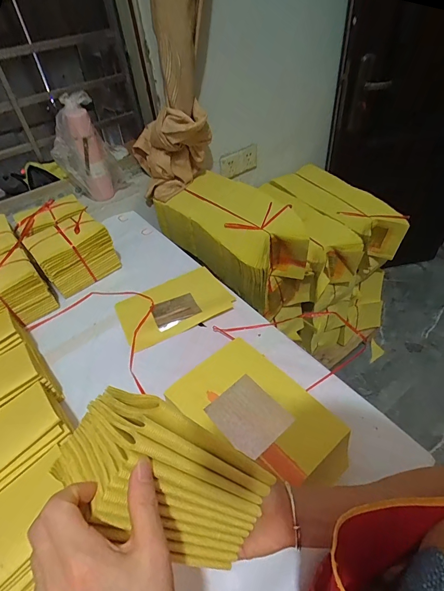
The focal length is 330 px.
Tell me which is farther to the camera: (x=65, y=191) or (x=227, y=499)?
(x=65, y=191)

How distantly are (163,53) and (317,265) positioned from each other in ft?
2.33

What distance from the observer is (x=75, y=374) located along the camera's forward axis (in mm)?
674

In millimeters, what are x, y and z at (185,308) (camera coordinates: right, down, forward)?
(-82, 29, 750)

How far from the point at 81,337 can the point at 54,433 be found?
10.64 inches

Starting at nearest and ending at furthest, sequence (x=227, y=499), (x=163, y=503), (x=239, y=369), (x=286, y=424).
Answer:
(x=163, y=503)
(x=227, y=499)
(x=286, y=424)
(x=239, y=369)

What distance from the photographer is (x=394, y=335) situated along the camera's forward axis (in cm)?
174.9

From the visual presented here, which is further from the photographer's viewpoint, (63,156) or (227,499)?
(63,156)

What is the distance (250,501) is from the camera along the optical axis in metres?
0.32

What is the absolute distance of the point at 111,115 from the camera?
1955 mm

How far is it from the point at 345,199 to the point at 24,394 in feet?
3.99

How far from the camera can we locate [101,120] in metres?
2.06

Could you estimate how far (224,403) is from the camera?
0.50 metres

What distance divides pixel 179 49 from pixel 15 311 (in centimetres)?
72.5

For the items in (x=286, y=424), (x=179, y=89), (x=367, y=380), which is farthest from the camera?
(x=367, y=380)

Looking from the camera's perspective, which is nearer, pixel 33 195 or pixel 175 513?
pixel 175 513

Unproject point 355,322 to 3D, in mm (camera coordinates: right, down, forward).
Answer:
(642, 128, 1598)

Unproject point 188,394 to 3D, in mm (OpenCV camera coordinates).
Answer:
(-51, 153, 511)

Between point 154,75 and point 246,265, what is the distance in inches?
25.90

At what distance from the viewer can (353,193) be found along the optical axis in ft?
4.26

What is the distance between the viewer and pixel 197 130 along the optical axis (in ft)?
3.13

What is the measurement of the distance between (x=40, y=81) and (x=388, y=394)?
2640 millimetres

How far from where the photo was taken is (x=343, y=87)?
124.7 centimetres
